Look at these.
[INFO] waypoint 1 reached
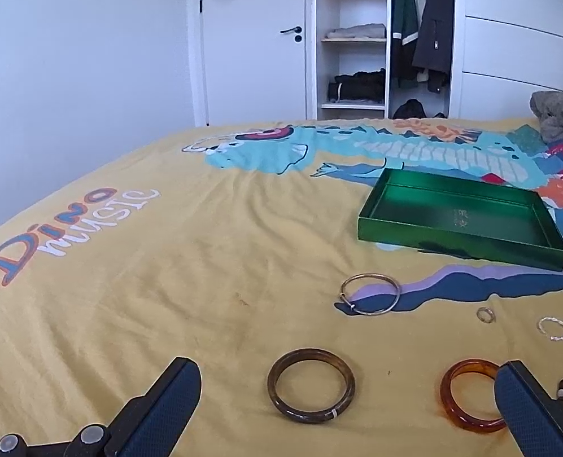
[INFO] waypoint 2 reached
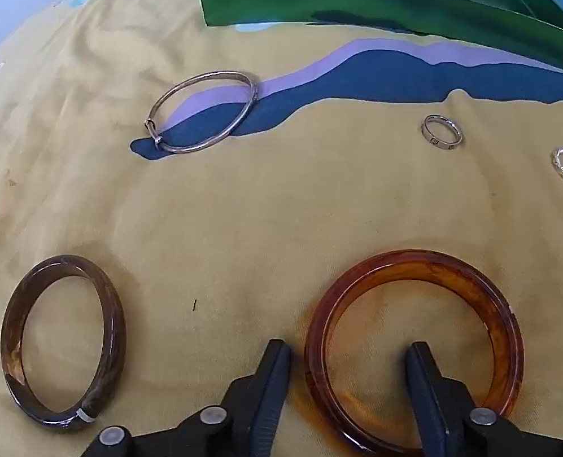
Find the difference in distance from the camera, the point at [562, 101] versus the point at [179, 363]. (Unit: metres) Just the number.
0.05
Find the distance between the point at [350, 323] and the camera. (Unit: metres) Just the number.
0.11
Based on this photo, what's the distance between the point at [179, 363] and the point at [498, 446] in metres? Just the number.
0.10
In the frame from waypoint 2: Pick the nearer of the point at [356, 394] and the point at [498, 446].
point at [498, 446]
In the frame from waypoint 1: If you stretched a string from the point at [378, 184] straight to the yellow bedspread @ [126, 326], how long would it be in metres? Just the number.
0.44
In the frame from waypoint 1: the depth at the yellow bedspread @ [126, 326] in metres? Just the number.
0.35
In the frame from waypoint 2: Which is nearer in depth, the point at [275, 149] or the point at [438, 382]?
point at [438, 382]
